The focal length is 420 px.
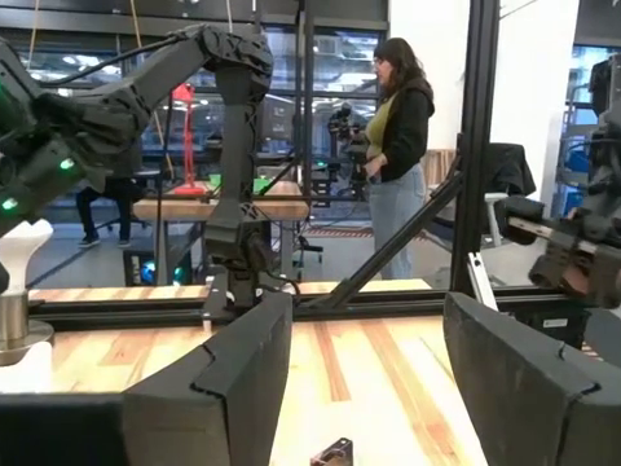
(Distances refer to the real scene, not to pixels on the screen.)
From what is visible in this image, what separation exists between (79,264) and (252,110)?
11.034 ft

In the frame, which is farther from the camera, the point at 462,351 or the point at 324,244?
the point at 324,244

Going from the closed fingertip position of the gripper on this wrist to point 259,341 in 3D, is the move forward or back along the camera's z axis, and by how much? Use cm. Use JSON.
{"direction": "back", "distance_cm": 3.2}

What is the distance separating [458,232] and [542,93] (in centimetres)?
347.1

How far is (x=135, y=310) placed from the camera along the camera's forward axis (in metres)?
0.67

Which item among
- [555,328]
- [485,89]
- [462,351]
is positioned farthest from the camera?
[555,328]

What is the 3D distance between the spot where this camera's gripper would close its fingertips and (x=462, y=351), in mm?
26

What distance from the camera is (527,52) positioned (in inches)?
133.15

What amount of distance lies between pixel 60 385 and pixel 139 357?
0.09m

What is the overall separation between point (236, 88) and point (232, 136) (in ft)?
0.22

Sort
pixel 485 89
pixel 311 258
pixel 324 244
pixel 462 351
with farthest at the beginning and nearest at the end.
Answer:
pixel 324 244
pixel 311 258
pixel 485 89
pixel 462 351

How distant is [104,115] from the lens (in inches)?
16.05

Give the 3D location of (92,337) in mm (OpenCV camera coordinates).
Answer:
(-308, 148, 605)

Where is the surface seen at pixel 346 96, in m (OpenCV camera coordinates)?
(0.311, -1.180, 3.624)

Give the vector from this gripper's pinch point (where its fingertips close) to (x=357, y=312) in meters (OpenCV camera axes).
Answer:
(0.060, 0.107, 0.555)

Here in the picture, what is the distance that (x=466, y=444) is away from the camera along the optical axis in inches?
15.12

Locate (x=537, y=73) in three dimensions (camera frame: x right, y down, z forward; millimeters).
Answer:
(1904, -1340, 3404)

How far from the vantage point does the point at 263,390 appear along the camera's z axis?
0.08m

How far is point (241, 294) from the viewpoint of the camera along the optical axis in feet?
2.13

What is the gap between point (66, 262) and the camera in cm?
347.7

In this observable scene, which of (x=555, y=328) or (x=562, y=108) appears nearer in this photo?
(x=555, y=328)

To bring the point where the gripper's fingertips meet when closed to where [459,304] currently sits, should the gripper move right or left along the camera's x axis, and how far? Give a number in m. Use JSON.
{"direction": "right", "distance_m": 0.019}

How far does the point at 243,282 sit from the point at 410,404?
0.31 metres

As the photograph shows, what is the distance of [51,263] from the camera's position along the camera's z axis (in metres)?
3.44

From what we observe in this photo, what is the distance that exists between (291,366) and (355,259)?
2.90 metres

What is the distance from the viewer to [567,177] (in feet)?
11.60
